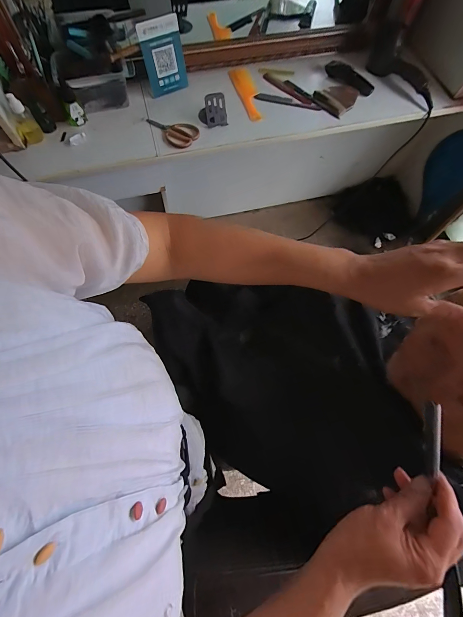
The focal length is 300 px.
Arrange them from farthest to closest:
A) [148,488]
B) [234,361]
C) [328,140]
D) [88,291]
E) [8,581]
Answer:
[328,140] > [234,361] > [88,291] > [148,488] > [8,581]

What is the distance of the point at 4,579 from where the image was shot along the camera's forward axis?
0.138m

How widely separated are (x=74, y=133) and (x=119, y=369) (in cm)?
82.2

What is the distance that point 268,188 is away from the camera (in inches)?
63.07

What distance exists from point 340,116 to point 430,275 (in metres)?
0.806

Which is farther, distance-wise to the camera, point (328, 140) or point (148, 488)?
point (328, 140)

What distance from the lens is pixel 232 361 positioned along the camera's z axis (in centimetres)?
68.5

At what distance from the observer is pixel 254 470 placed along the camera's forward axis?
1.944 ft

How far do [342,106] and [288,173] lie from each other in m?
0.627

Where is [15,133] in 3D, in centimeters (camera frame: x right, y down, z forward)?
(-55.6, -45.1, 72.2)

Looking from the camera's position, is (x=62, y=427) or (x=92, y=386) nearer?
(x=62, y=427)

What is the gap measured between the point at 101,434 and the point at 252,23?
1.334m

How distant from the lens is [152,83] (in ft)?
2.683

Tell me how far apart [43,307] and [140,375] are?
0.304ft

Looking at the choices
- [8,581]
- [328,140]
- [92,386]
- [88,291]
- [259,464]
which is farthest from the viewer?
[328,140]

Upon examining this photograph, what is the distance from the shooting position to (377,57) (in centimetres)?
90.5

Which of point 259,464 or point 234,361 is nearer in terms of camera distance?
point 259,464

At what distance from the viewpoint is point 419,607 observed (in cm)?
108.9

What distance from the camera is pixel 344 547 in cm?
27.5

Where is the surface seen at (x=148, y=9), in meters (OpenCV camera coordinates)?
(-0.225, -0.812, 0.760)

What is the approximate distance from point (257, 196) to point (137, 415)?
1608 millimetres

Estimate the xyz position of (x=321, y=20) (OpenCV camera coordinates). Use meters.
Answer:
(0.320, -1.031, 1.026)

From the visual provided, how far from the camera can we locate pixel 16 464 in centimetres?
15.3
